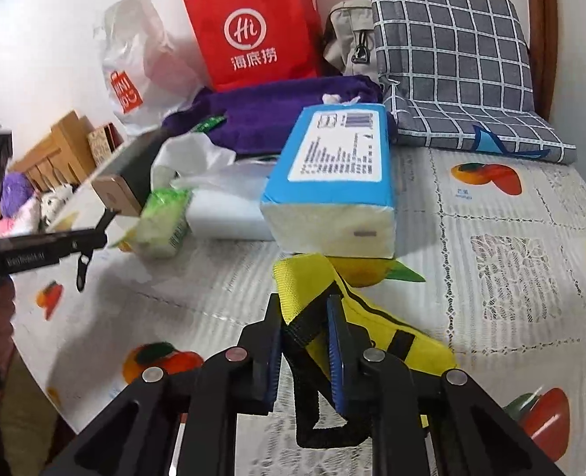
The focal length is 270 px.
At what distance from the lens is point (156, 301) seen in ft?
0.691

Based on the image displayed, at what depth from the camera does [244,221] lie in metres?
0.220

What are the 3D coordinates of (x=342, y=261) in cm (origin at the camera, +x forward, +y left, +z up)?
(20.0, -3.7, -1.7)

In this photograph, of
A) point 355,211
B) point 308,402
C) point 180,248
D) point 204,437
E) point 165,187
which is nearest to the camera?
point 204,437

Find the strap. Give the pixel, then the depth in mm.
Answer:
(83, 268), 207 mm

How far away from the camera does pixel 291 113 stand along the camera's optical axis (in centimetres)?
40.3

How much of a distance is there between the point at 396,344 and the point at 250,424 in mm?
97

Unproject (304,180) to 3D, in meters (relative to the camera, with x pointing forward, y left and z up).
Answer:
(0.181, -0.008, 0.039)

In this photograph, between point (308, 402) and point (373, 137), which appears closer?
point (308, 402)

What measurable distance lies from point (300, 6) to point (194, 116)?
0.918 ft

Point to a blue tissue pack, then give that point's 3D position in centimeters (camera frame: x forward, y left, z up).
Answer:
(335, 180), at (17.4, -2.8, 3.8)

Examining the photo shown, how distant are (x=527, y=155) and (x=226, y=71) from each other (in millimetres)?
540

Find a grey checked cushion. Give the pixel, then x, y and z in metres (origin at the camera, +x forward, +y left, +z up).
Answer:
(454, 65), at (0.294, -0.240, 0.259)

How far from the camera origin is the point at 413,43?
0.292m

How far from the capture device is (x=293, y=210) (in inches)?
6.93

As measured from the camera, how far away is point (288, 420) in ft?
0.429

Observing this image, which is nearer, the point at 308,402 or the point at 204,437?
the point at 204,437

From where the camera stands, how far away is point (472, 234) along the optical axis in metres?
0.187

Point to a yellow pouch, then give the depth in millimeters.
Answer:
(410,344), 118 millimeters

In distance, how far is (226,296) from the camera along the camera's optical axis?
0.200 metres

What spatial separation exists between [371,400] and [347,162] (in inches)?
6.21
